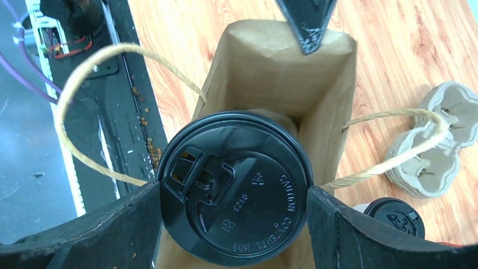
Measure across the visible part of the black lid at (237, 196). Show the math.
Actual size: about 8.0 cm
Edges: (226, 111), (246, 264)
Size in pixels = sqrt((246 - 226)^2 + (264 - 111)^2) = 154 px
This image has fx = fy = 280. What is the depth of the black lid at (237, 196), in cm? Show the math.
Depth = focal length * actual size / size in pixels = 280 * 8.0 / 154 = 14.5 cm
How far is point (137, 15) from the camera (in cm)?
50.2
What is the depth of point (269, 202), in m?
0.143
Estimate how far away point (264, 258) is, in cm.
14.6
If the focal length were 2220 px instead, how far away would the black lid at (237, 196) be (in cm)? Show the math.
Depth = focal length * actual size / size in pixels = 2220 * 8.0 / 154 = 115.3 cm
